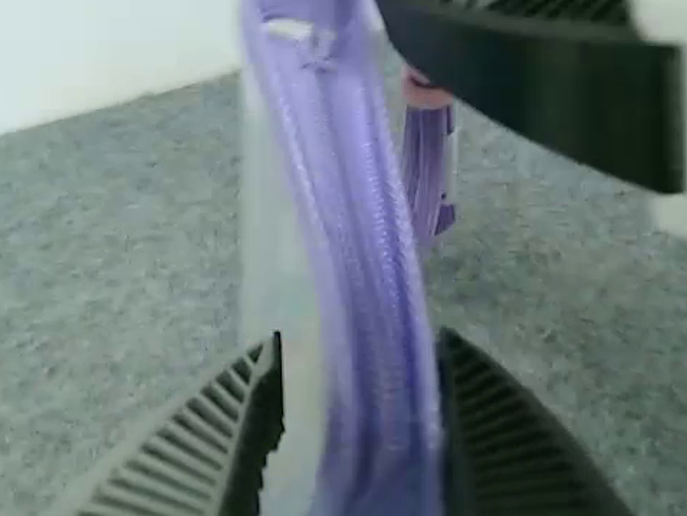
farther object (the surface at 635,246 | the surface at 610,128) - The surface at 635,246
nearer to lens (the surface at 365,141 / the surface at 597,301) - The surface at 365,141
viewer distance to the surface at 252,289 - 370 mm
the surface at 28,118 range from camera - 444 mm
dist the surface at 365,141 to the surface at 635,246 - 347 mm
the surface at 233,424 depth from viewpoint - 98 mm
